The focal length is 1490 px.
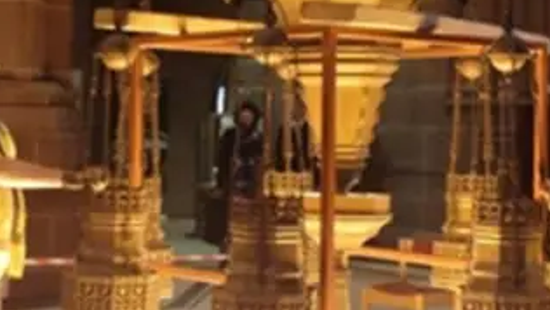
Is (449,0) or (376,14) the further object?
(449,0)

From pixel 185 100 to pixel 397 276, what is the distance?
803 cm

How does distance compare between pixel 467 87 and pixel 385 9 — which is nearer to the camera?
pixel 385 9

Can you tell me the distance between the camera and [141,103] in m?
5.03

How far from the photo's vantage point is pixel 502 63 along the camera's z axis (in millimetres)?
4094

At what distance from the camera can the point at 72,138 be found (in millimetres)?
10203

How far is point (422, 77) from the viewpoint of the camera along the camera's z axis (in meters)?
11.6

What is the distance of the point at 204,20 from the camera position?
516 cm

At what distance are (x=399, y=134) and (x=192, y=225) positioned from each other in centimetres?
559

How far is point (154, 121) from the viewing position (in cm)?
503

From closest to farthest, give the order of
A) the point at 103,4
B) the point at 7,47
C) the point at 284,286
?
the point at 284,286 < the point at 7,47 < the point at 103,4

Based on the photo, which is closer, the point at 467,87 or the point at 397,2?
the point at 397,2

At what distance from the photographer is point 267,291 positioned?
13.0ft

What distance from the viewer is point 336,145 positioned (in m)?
4.66

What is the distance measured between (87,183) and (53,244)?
221 inches

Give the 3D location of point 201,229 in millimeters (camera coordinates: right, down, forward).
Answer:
(-739, 739, 14976)

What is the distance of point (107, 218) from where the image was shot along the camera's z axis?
4.68 m

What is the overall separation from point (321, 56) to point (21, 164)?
98 centimetres

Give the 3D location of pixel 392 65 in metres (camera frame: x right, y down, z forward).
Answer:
(0.38, -0.29, 4.81)

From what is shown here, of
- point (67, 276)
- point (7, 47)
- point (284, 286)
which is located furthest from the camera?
point (7, 47)

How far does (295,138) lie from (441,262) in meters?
1.02

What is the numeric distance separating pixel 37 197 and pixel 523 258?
6.20 m

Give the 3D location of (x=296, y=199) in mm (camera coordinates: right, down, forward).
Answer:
(60, 122, 4114)
